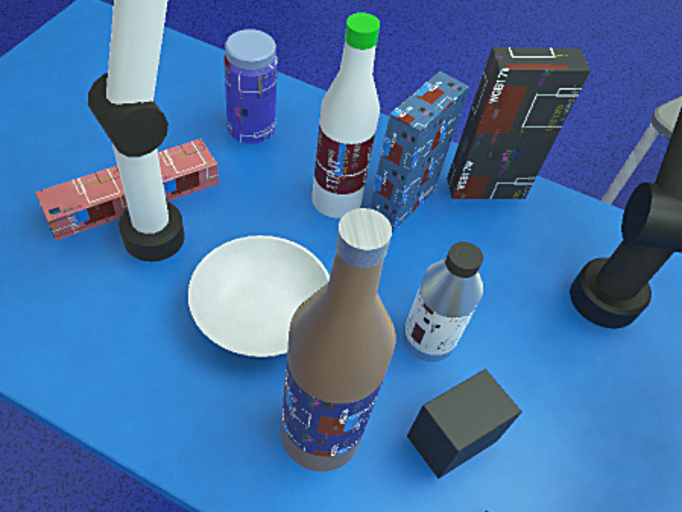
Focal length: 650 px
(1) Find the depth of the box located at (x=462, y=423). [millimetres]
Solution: It's roughly 548 millimeters from the lens.
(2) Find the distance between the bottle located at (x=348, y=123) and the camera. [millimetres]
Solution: 660 millimeters, roughly.
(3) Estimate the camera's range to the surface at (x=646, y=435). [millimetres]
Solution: 641 millimeters, roughly.
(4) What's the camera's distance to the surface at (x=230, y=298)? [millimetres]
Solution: Roughly 680 millimeters.
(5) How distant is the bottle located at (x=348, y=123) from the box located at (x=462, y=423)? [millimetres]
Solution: It comes to 310 millimeters.
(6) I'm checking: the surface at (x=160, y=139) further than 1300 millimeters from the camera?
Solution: no
